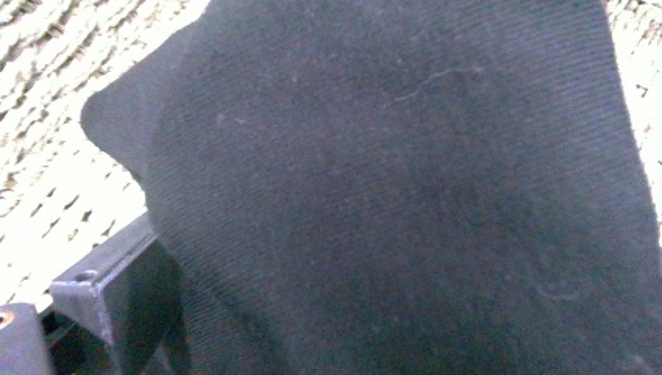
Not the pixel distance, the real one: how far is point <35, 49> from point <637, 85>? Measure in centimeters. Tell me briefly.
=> Around 20.8 centimeters.
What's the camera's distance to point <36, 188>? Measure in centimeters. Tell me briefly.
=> 12.1 centimeters, roughly.
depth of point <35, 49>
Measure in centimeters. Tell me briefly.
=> Close to 10.5 centimeters.
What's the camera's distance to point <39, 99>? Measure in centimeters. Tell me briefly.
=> Close to 11.3 centimeters.
